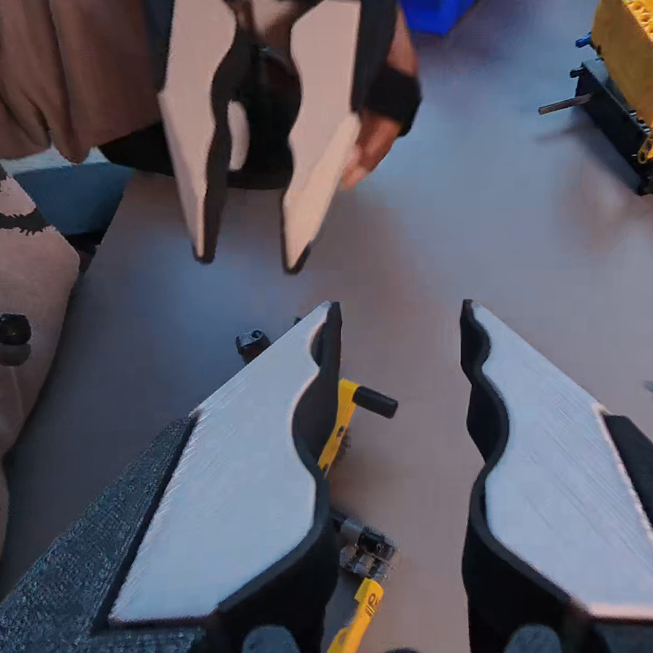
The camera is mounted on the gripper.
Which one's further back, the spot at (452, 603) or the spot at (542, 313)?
the spot at (542, 313)
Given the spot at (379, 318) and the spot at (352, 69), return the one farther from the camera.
the spot at (379, 318)
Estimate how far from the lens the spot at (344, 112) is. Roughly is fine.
8 inches
